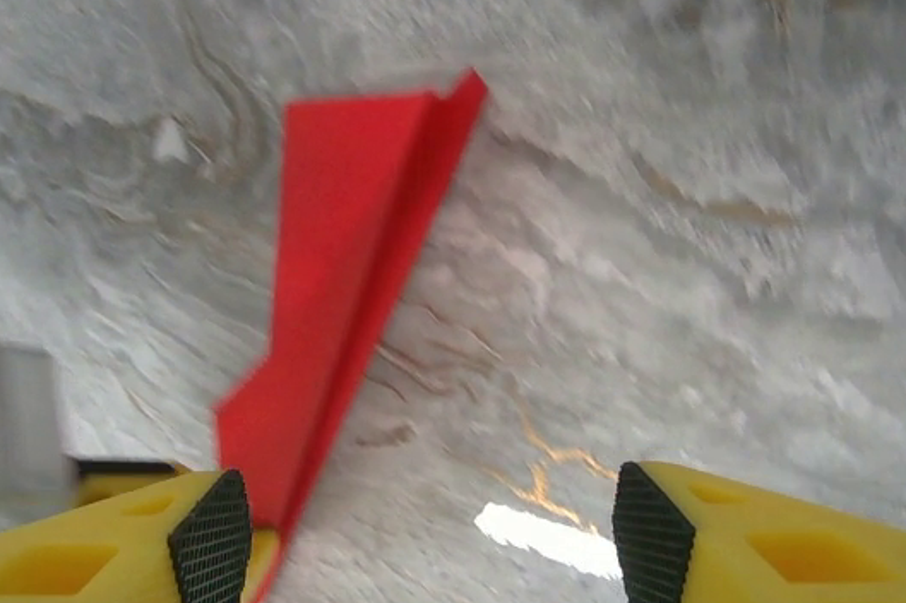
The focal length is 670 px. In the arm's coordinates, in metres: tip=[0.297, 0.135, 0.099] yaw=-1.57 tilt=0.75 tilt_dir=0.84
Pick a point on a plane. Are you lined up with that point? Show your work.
Plane: at (345, 262)
Going straight down, the gripper lands at: (633, 394)
Error right in the image ≈ -0.091 m
Error up in the image ≈ 0.034 m
Image right, in the arm's axes = (cos(yaw), sin(yaw)) = (cos(-1.57), sin(-1.57)) = (0.001, -1.000)
Image up, in the arm's axes = (-sin(yaw), cos(yaw)) = (1.000, 0.001)
Move = error right × image right + error up × image up = -0.091 × (0.001, -1.000) + 0.034 × (1.000, 0.001) = (0.034, 0.091) m
Goal = tip + move = (0.297, 0.135) + (0.034, 0.091) = (0.331, 0.226) m
Length of the move = √(0.034² + 0.091²) = 0.097 m
Lined up (within 0.02 m)? 0.097 ≥ 0.02, so no
